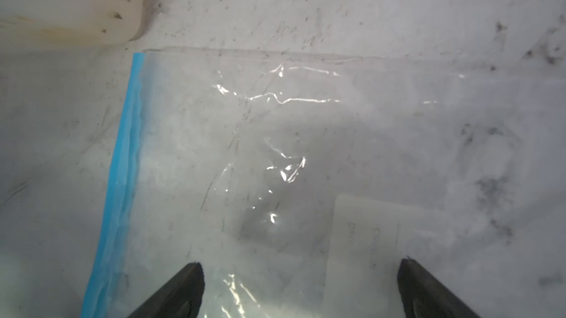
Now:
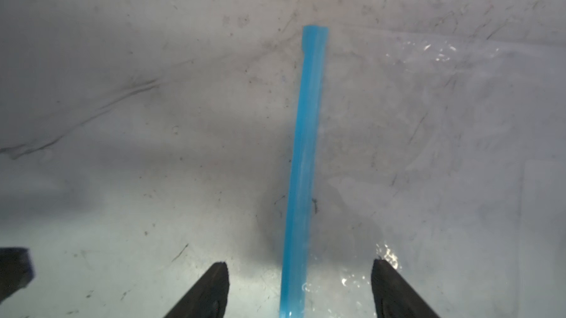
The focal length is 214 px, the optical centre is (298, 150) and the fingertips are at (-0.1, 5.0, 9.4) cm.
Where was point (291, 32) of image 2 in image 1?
[106, 125]
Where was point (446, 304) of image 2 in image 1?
out of view
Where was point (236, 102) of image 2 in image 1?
[72, 190]
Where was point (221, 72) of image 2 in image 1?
[62, 167]
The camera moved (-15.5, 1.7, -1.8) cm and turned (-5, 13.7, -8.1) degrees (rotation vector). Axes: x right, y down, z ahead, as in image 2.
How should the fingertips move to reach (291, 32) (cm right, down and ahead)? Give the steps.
Same point in image 1: (106, 125)
Lens distortion: small
Without the rotation = (106, 125) rotated by (5, -13.7, 8.1) degrees = (-12, 54)
Disparity in x = -12 - 291 = -303 px
Pixels from centre = -12 - 298 = -310 px
Depth = (focal length · move right - pixels from centre · move ahead) / disparity = (214 · (-15.5) - (-310) · (-1.8)) / (-303) = (-3317 - 558) / (-303) = -3875 / (-303) = 12.8 cm
Right of the camera ≈ -0.4 cm
Down from the camera ≈ -6.6 cm
Offset = (right, down, depth) - fingertips = (-0.4, -6.6, 12.8) - (-0.1, 5.0, 9.4) = (-0.3, -11.6, 3.4) cm
Between the fingers? no
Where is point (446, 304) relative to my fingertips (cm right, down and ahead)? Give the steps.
Same point in image 1: out of view, so can't triangulate
Estimated depth ≈ 12.6 cm
Right of the camera ≈ 8.8 cm
Down from the camera ≈ 8.6 cm
Offset = (right, down, depth) - fingertips = (8.8, 8.6, 12.6) - (-0.1, 5.0, 9.4) = (8.9, 3.6, 3.2) cm
Between the fingers? no
